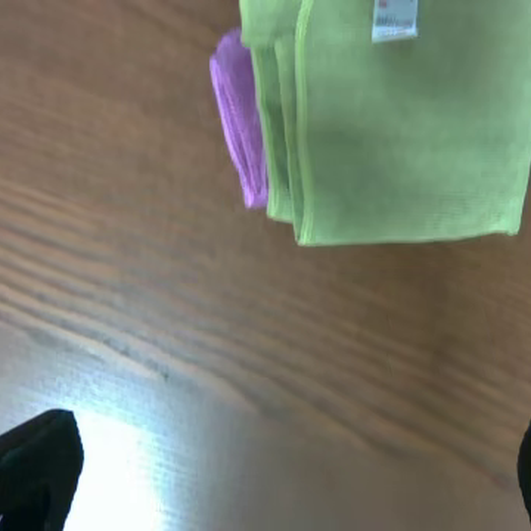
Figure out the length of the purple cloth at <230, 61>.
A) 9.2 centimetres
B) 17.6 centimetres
A)
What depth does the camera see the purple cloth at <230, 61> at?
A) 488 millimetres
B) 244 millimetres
B)
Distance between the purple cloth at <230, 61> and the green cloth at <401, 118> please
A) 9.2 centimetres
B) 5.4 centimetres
A)
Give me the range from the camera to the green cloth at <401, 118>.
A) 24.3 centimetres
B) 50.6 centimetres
A)
